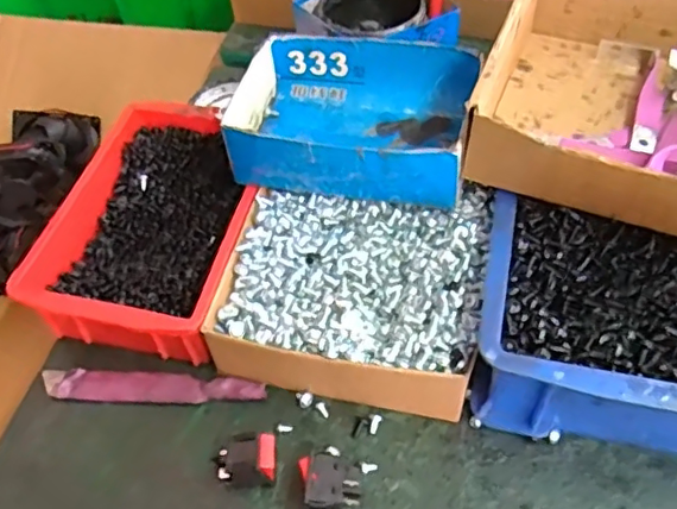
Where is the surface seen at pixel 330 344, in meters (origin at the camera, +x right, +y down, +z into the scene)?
(-0.004, 0.051, 0.386)

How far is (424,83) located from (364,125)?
0.174ft

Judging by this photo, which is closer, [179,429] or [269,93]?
[179,429]

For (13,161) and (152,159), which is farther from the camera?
(13,161)

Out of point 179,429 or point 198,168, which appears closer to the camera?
point 179,429

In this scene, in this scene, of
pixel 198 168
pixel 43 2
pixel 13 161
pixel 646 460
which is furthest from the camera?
pixel 43 2

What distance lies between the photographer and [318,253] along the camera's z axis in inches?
17.67

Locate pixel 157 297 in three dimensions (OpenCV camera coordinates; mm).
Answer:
(-121, 29, 450)

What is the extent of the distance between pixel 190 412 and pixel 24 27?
1.857 feet

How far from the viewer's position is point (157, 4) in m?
0.830

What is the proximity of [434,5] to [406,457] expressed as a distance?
341mm

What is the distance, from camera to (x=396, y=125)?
491 millimetres

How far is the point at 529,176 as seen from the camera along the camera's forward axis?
384 mm

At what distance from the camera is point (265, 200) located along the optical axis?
1.516 feet

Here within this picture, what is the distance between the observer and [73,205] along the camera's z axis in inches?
18.46

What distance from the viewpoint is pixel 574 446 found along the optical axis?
1.320 ft

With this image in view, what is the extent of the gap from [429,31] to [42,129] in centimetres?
44.5

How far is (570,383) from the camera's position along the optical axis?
33.9 centimetres

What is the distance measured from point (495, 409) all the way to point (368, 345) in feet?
0.280

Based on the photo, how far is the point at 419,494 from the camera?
386mm

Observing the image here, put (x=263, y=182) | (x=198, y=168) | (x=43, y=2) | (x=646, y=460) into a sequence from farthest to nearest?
(x=43, y=2)
(x=198, y=168)
(x=263, y=182)
(x=646, y=460)

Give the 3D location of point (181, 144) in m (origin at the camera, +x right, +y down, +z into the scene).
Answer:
(-0.123, -0.086, 0.526)

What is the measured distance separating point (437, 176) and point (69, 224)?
0.254 meters
